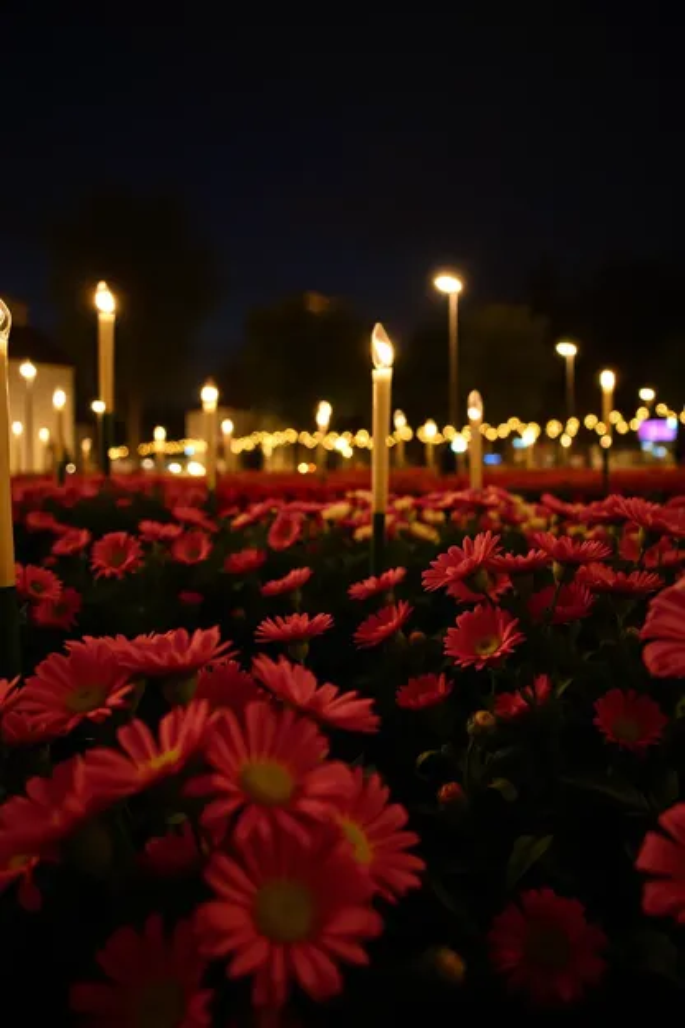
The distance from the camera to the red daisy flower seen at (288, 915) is 19.5in.
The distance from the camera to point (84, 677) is 26.1in.
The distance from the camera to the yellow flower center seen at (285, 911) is 19.5in.
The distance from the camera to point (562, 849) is 28.9in.
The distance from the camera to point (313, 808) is 20.1in.
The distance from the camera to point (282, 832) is 20.4in.
